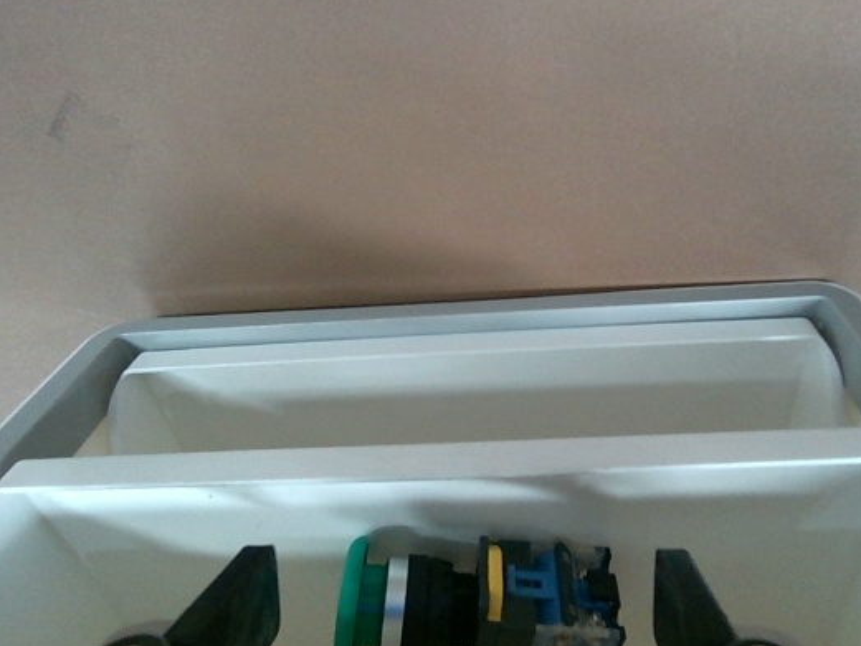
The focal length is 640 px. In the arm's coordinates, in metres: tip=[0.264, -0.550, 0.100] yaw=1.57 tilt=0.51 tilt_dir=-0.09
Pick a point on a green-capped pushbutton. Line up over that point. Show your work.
Green-capped pushbutton: pixel (420, 608)
Where the gripper would land: (472, 521)
Error right in the picture ≈ -0.013 m
Error up in the picture ≈ -0.013 m
Picture right, in the arm's axes = (cos(yaw), sin(yaw)) = (cos(1.57), sin(1.57)) = (0.001, 1.000)
Picture up, in the arm's axes = (-sin(yaw), cos(yaw)) = (-1.000, 0.001)
Move = error right × picture right + error up × picture up = -0.013 × (0.001, 1.000) + (-0.013) × (-1.000, 0.001) = (0.013, -0.013) m
Goal = tip + move = (0.264, -0.550) + (0.013, -0.013) = (0.277, -0.563) m
Distance to move = √(0.013² + (-0.013)²) = 0.018 m
Lined up before moving (within 0.02 m)? 0.018 < 0.02, so yes
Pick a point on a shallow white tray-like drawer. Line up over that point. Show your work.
Shallow white tray-like drawer: pixel (470, 460)
Where the gripper would land: (472, 521)
Error right in the picture ≈ 0.001 m
Error up in the picture ≈ 0.021 m
Picture right, in the arm's axes = (cos(yaw), sin(yaw)) = (cos(1.57), sin(1.57)) = (0.001, 1.000)
Picture up, in the arm's axes = (-sin(yaw), cos(yaw)) = (-1.000, 0.001)
Move = error right × picture right + error up × picture up = 0.001 × (0.001, 1.000) + 0.021 × (-1.000, 0.001) = (-0.021, 0.001) m
Goal = tip + move = (0.264, -0.550) + (-0.021, 0.001) = (0.243, -0.549) m
Distance to move = √((-0.021)² + 0.001²) = 0.021 m
Lined up before moving (within 0.02 m)? 0.021 ≥ 0.02, so no
